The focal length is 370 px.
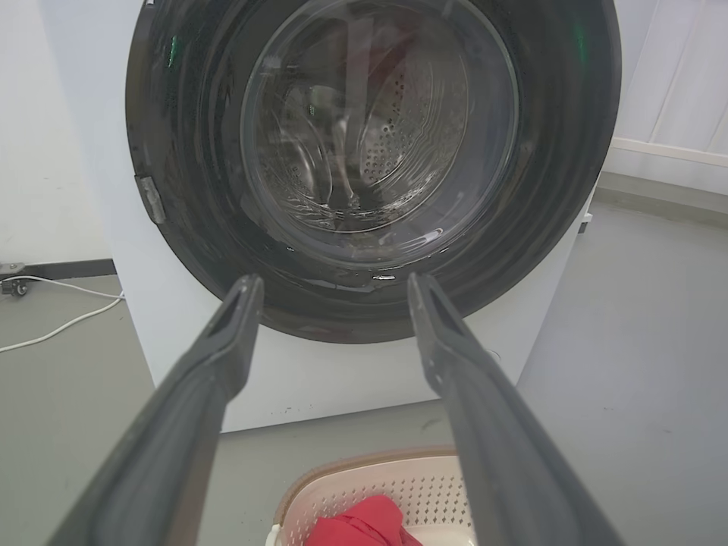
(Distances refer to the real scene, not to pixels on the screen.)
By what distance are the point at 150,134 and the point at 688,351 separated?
3.496 feet

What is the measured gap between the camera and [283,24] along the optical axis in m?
0.311

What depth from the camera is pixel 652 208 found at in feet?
4.813

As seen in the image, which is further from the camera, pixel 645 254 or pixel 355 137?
pixel 645 254

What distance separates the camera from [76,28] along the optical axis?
0.269 meters

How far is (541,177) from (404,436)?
0.460 meters

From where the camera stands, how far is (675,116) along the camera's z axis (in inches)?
53.12

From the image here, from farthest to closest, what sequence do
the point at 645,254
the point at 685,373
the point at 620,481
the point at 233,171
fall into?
the point at 645,254
the point at 685,373
the point at 620,481
the point at 233,171

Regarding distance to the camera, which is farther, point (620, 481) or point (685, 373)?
point (685, 373)

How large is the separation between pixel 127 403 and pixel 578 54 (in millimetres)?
862

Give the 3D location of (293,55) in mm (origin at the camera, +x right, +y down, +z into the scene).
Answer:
(-67, -210, 347)

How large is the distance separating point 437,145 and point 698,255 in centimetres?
118.8

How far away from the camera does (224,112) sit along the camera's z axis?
0.331 meters

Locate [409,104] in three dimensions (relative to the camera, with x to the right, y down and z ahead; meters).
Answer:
(0.053, -0.193, 0.422)

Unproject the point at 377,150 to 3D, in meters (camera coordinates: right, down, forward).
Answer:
(0.016, -0.150, 0.450)

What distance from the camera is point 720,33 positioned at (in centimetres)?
117.0

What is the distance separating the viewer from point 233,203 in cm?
37.8

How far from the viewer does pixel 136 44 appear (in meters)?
0.271

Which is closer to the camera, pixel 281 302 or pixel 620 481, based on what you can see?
pixel 281 302

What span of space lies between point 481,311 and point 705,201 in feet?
4.537

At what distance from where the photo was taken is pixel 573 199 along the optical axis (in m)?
0.433

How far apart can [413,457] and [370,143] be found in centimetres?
38.2

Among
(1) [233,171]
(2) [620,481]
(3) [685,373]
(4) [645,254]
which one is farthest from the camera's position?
(4) [645,254]
